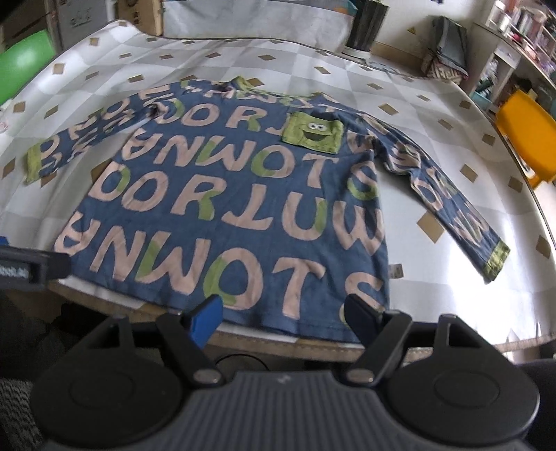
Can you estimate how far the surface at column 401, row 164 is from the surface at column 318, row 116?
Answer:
about 17.4 centimetres
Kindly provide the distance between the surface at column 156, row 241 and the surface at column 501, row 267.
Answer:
about 53.2 centimetres
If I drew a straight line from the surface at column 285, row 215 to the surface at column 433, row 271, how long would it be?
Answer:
about 21.9 centimetres
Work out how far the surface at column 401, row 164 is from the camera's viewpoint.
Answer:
about 41.2 centimetres
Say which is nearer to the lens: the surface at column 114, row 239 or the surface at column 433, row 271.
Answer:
the surface at column 114, row 239
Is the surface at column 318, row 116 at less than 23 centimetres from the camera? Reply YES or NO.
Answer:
NO
